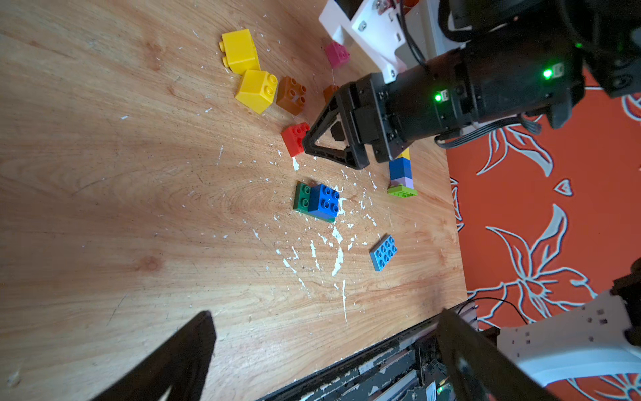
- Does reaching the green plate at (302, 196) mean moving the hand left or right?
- Looks like left.
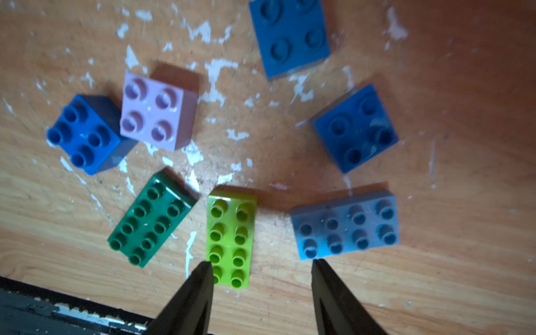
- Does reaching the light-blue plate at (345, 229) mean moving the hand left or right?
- Looks like right.
